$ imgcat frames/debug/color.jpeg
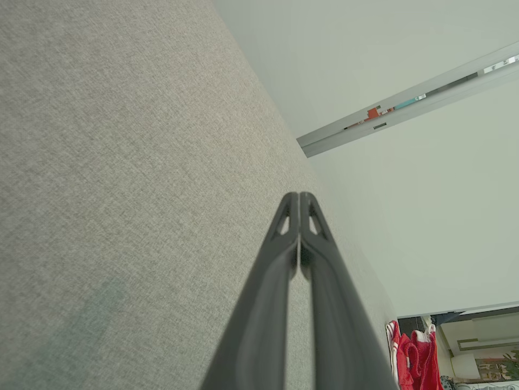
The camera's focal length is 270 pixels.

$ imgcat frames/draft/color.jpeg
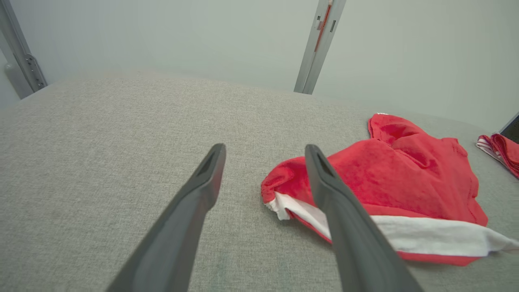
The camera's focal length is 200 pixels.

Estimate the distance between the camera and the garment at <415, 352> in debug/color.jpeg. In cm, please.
50.5 centimetres.
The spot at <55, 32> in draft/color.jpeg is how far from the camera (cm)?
63.3 centimetres.
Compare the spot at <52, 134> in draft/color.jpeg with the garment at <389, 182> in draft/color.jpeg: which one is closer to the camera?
The garment at <389, 182> in draft/color.jpeg.
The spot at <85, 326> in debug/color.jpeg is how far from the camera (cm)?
14.3 centimetres.
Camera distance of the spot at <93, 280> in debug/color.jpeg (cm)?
15.0 centimetres.
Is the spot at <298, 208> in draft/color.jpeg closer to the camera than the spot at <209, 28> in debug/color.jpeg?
Yes.
